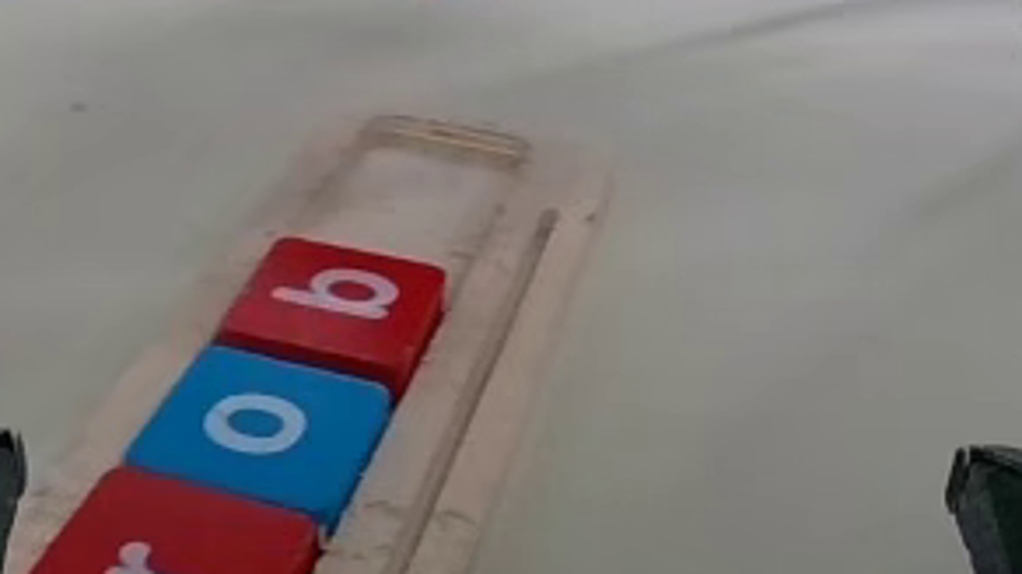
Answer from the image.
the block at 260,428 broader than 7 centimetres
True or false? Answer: False.
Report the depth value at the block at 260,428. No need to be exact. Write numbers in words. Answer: Twenty-one centimetres.
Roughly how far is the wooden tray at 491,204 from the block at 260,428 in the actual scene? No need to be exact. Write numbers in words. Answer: Ten centimetres.
